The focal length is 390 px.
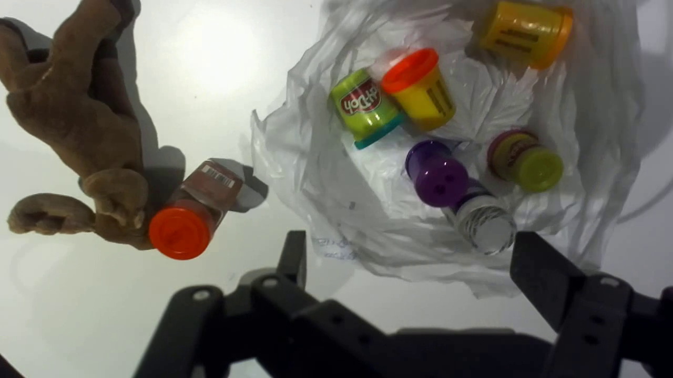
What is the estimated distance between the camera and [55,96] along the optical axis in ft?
0.88

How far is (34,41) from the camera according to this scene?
1.076 feet

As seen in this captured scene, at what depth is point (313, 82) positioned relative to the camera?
0.29 metres

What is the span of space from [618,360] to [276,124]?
0.22 m

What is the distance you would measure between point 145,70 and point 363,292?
12.32 inches

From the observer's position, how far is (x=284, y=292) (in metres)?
0.11

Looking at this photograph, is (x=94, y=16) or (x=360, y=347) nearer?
(x=360, y=347)

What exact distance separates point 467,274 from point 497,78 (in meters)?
0.18

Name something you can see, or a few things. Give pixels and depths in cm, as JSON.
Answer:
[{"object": "purple container", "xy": [439, 181], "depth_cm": 32.6}, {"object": "teal lid", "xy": [379, 134], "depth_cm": 31.9}, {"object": "orange lid", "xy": [411, 71], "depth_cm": 31.4}, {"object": "yellow-green Play-Doh tub", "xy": [526, 159], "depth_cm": 32.7}, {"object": "whitish cap", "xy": [487, 226], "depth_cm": 31.1}]

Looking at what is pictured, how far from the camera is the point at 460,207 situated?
337mm

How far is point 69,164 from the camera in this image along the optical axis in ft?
1.02

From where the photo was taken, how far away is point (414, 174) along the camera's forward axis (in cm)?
35.1

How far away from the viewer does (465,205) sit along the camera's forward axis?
0.33m

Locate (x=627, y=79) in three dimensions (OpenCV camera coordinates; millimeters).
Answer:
(225, -88, 302)

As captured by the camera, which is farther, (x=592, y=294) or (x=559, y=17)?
(x=559, y=17)

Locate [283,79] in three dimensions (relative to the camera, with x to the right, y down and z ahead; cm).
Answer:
(-5.0, -10.1, 34.7)

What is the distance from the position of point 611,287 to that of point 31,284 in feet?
1.69

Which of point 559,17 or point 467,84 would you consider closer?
point 559,17
